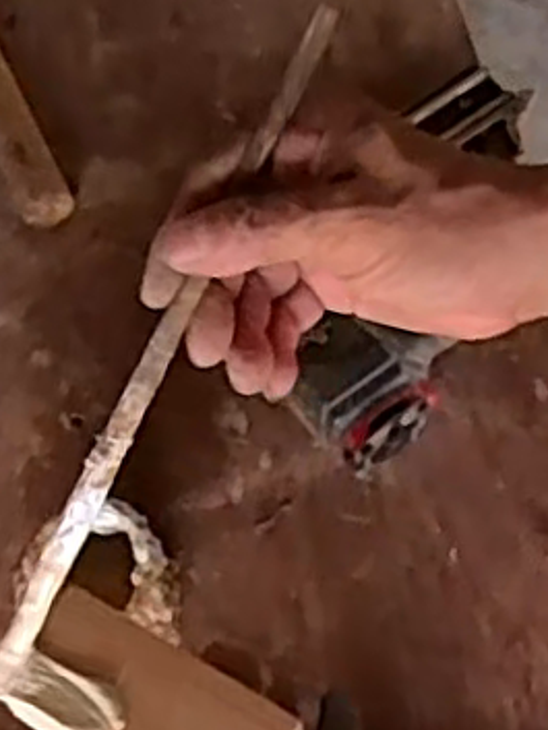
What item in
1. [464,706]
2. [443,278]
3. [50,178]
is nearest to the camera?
[443,278]

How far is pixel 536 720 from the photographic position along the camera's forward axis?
1.983 feet

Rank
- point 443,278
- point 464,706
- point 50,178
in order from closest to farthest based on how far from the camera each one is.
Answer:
1. point 443,278
2. point 464,706
3. point 50,178

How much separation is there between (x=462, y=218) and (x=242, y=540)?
0.310 m

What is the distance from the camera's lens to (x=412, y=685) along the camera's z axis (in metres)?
0.616

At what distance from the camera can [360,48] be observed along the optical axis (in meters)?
0.747

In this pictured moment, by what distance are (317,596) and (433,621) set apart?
61 millimetres

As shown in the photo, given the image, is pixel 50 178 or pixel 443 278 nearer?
pixel 443 278

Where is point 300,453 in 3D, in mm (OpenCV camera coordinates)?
(15, 48, 660)

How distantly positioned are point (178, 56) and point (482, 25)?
3.970ft

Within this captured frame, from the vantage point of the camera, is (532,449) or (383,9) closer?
(532,449)

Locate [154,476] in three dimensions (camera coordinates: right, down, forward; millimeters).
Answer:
(-65, 59, 655)

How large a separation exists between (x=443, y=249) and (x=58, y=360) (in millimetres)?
356

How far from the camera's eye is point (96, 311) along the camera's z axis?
69.3 cm

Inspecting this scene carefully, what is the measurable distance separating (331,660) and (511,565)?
105 mm

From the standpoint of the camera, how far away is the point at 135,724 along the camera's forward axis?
16.69 inches

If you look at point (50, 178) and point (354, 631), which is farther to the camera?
point (50, 178)

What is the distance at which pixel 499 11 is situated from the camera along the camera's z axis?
186.3 centimetres

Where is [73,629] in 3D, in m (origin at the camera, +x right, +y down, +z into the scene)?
(-0.072, 0.094, 0.443)

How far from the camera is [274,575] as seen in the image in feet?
2.093

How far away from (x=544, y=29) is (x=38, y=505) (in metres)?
1.449

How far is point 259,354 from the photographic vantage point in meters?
0.417

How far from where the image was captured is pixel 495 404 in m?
0.663
